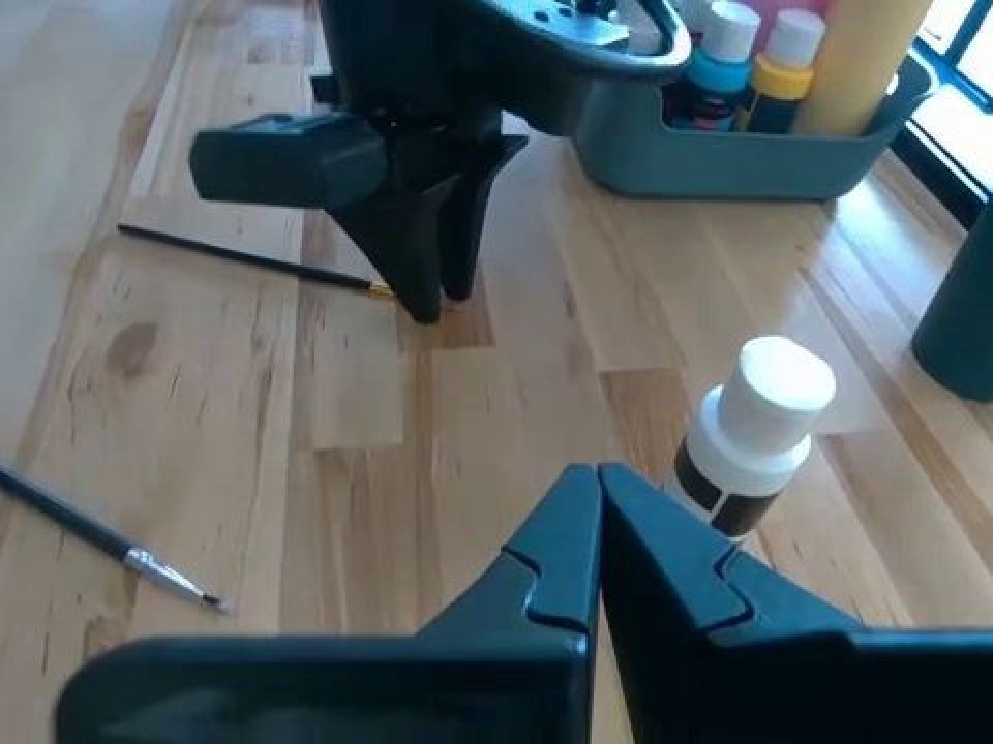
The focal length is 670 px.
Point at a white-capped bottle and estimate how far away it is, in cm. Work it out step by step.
Position in the image: (743, 451)
Edges: (703, 398), (800, 466)
Apparent span = sqrt((800 - 703)^2 + (466 - 398)^2) = 118 px
Physical span ≈ 3.3 cm
Depth = focal length * physical span / apparent span = 670 * 3.3 / 118 = 18.7 cm
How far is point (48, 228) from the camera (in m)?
0.32
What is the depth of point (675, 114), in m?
0.39
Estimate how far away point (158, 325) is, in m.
0.29
